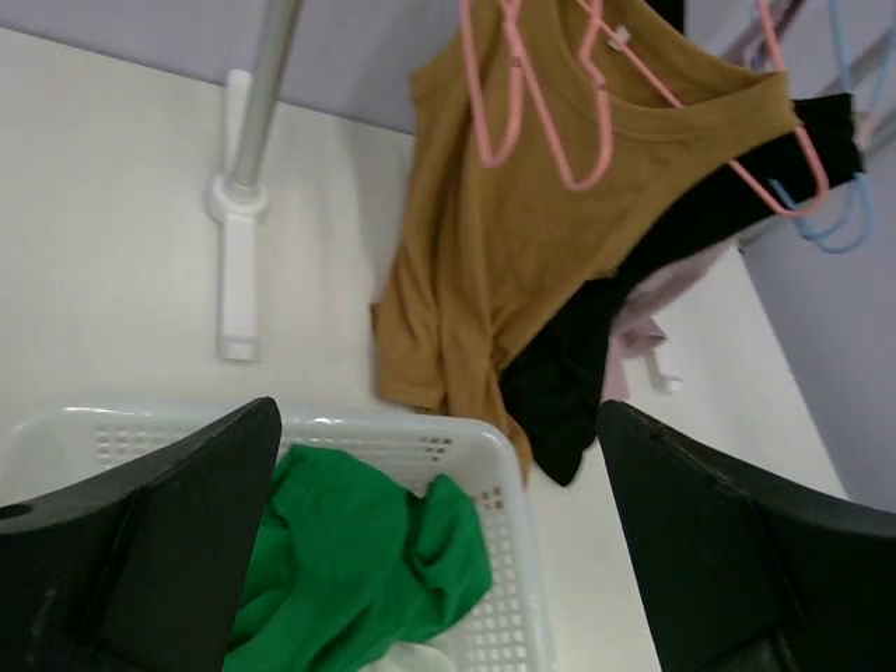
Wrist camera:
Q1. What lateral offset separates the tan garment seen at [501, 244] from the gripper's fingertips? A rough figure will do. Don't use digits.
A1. Five centimetres right

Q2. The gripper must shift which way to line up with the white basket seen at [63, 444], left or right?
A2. Left

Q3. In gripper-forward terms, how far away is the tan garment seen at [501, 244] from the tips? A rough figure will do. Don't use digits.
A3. Thirty-two centimetres

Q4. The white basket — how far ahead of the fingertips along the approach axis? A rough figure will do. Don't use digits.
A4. Nine centimetres

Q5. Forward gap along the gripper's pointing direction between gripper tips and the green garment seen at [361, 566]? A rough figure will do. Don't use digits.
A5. Four centimetres

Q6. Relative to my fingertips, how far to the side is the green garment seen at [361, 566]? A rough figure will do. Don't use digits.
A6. Six centimetres left

